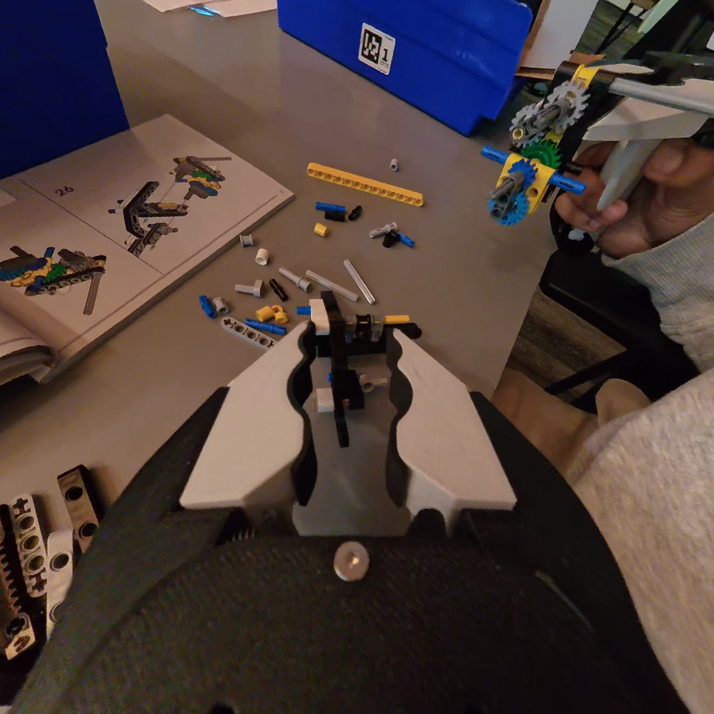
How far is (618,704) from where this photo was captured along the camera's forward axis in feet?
0.122

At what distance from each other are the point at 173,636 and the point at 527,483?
6.9cm

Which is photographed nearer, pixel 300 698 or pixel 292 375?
pixel 300 698

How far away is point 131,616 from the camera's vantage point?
0.045 meters

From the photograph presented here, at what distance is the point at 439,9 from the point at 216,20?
24.8cm

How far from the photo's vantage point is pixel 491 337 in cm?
22.0

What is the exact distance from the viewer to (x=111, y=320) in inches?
6.30

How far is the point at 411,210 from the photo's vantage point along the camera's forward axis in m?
0.263

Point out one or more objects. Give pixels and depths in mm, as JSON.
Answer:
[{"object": "yellow beam", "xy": [365, 185], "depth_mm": 257}, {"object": "instruction booklet", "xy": [154, 216], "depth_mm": 197}, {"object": "black sub-assembly", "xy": [344, 347], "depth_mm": 155}]

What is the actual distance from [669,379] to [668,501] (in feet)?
0.623

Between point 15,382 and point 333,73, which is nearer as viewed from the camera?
point 15,382

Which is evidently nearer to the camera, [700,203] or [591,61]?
[700,203]

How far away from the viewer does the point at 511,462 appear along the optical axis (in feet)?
0.234

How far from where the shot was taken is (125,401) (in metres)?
0.148

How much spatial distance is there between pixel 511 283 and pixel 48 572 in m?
0.313

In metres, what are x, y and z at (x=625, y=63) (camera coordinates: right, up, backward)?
(0.167, 0.183, -0.186)

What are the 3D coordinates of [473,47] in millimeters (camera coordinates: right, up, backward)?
(109, 289, -279)

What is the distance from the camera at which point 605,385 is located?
28.6 centimetres
